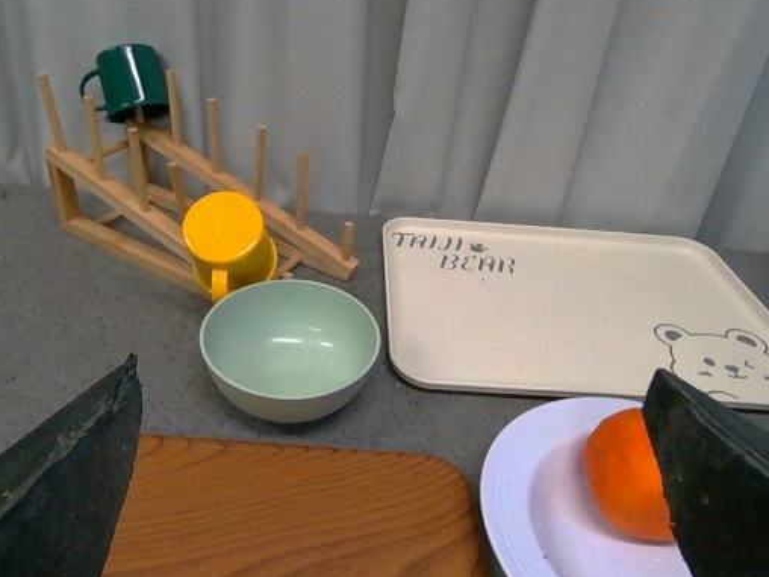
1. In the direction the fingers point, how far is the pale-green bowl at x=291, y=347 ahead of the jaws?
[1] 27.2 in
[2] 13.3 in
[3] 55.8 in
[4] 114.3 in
2
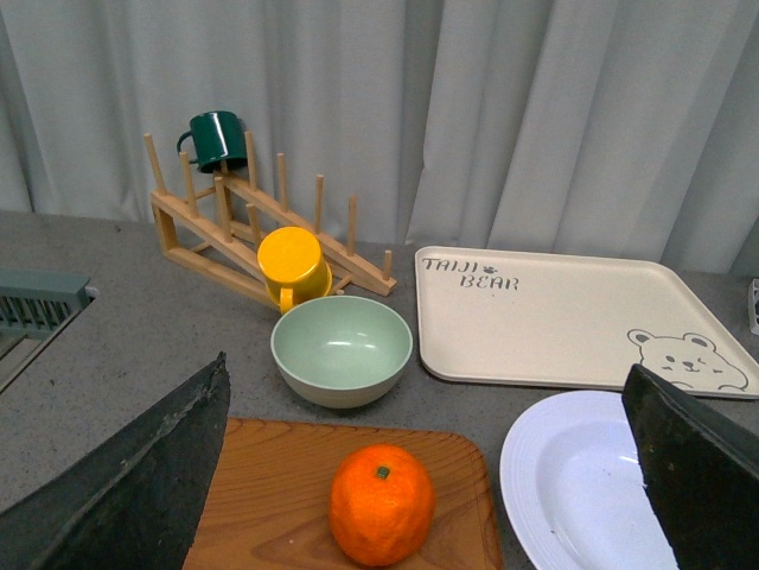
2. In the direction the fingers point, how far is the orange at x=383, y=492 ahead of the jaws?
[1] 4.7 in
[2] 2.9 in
1
